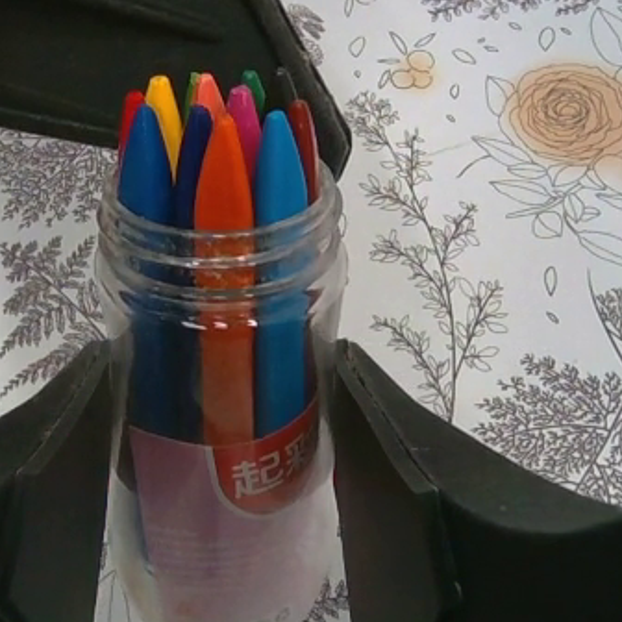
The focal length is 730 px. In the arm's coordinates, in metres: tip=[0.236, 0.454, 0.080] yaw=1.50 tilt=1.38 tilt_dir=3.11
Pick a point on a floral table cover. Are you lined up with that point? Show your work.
Floral table cover: at (559, 13)
Spot straight below the gripper: (227, 360)
Gap right in the image: about 0.103 m
Gap up in the image: about 0.140 m
Image right, in the arm's axes = (cos(yaw), sin(yaw)) = (cos(1.50), sin(1.50)) = (0.071, 0.997)
Image up, in the arm's axes = (-sin(yaw), cos(yaw)) = (-0.997, 0.071)
Move = gap right * image right + gap up * image up = 0.103 * (0.071, 0.997) + 0.140 * (-0.997, 0.071) = (-0.132, 0.113) m
Target = tip + move = (0.236, 0.454) + (-0.132, 0.113) = (0.104, 0.567) m
Distance to move = sqrt((-0.132)^2 + 0.113^2) = 0.174 m
Lined up (within 0.02 m)? 0.174 >= 0.02, so no
